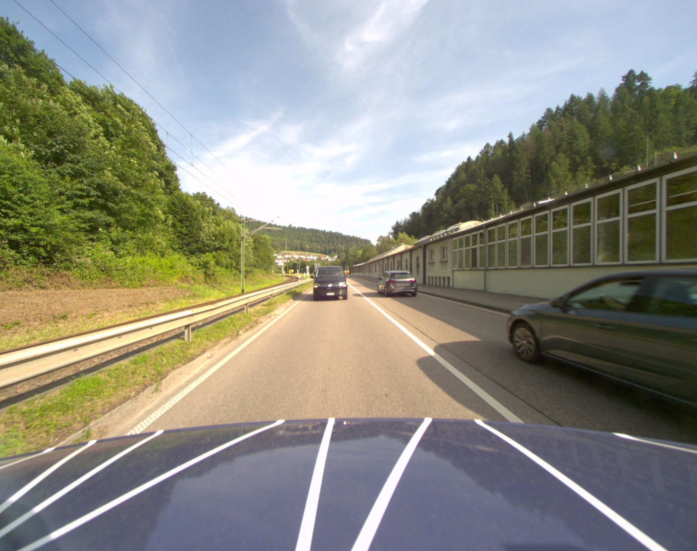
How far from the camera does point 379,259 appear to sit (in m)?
59.1

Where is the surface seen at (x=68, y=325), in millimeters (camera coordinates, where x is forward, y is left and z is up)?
(10842, 11307, -2011)

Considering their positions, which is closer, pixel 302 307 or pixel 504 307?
pixel 504 307

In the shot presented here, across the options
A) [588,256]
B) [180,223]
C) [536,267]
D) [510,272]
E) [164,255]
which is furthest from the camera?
[180,223]

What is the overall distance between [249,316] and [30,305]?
9.24 meters

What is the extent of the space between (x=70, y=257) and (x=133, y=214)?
1215cm

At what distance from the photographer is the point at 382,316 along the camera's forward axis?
10.1 meters

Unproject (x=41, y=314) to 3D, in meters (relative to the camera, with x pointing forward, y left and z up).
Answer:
(10.55, 12.14, -1.53)

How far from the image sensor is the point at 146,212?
2547 cm

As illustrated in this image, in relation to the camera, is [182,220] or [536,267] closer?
[536,267]

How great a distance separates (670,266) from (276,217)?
2836 cm

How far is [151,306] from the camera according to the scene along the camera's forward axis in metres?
16.5

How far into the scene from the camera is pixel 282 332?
8.14 meters

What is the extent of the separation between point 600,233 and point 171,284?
28.5 m

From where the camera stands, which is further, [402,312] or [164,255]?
[164,255]

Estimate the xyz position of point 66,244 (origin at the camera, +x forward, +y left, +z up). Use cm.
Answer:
(1433, 1507, 164)

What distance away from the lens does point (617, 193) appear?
960cm

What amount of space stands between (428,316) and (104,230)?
23571 millimetres

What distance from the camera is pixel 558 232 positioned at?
1212cm

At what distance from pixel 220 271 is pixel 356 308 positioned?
31.9 m

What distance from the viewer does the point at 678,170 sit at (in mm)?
8012

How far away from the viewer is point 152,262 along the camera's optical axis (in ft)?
83.2

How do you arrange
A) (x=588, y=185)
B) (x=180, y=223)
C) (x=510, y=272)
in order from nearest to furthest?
(x=588, y=185), (x=510, y=272), (x=180, y=223)
